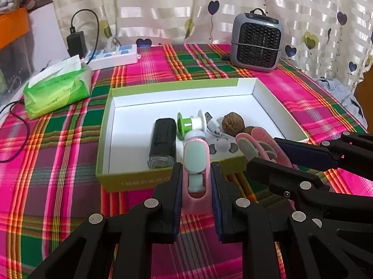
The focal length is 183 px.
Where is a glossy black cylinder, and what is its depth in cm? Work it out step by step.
Location: (162, 140)
Edges: (150, 143), (175, 143)
Size in the image = 175 - 150 = 25 px
Real size ≈ 2.8 cm
Distance = focal length · real size / size in the image = 183 · 2.8 / 25 = 20.5 cm
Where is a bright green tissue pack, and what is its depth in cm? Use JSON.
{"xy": [58, 87], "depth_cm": 24.8}
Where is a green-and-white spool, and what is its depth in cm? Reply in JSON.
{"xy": [191, 123], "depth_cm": 21.6}
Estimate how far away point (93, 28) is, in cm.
39.0
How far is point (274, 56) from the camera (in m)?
0.365
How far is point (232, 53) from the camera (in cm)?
39.0
